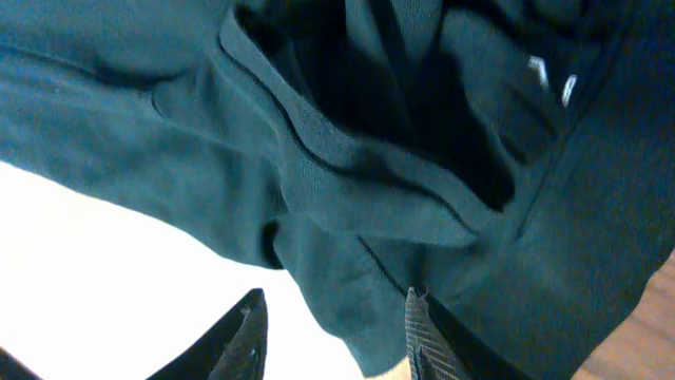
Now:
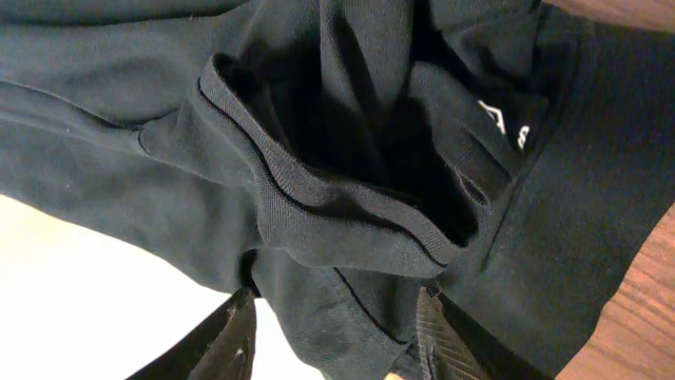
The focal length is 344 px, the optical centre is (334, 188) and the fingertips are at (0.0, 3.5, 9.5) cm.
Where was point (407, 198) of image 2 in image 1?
[439, 160]
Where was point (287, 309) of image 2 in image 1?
[311, 281]
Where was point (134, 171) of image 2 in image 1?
[153, 143]
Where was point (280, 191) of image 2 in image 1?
[305, 151]
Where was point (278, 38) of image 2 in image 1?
out of view
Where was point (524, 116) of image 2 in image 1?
[571, 65]
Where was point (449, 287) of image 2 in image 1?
[482, 257]
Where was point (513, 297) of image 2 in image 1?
[549, 268]
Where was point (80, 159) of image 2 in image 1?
[100, 133]
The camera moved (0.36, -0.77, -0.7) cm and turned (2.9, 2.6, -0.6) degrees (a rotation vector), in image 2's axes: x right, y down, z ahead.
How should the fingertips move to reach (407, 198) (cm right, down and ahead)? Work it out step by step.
Match in image 1: (439, 160)
Lens distortion: small
With the camera's turn undone = (439, 160) rotated by (-2.9, -2.6, 0.6) degrees = (422, 179)
Disparity in y = 179 − 198 = -19 px
Pixels from centre = 179 − 188 = -9 px
Depth = (focal length × move down − pixels from centre × move ahead) ÷ disparity = (344 × (-0.77) − (-9) × (-0.7)) ÷ (-19) = (-264.88 − 6.3) ÷ (-19) = -271.18 ÷ (-19) = 14.3 cm
Right of the camera = (x − centre x) × depth ÷ focal length = (407 − 334) × 14.3 ÷ 344 = 3.0 cm
Down from the camera = (y − centre y) × depth ÷ focal length = (198 − 188) × 14.3 ÷ 344 = 0.4 cm
From the fingertips = (right, down, depth) − fingertips = (3.0, 0.4, 14.3) − (0.0, 3.5, 9.5) = (3.0, -3.1, 4.8) cm
Would closing now pinch that exact spot? no
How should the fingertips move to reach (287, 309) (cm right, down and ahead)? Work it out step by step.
Match in image 1: (311, 281)
Lens distortion: small
With the camera's turn undone = (311, 281) rotated by (-2.9, -2.6, 0.6) degrees = (294, 300)
Disparity in y = 300 − 309 = -9 px, too small to triangulate
Depth by eye ≈ 20.8 cm
Right of the camera = (x − centre x) × depth ÷ focal length = (287 − 334) × 20.8 ÷ 344 = -2.8 cm
Down from the camera = (y − centre y) × depth ÷ focal length = (309 − 188) × 20.8 ÷ 344 = 7.3 cm
From the fingertips = (right, down, depth) − fingertips = (-2.8, 7.3, 20.8) − (0.0, 3.5, 9.5) = (-2.8, 3.8, 11.3) cm
Would closing now pinch that exact spot? no
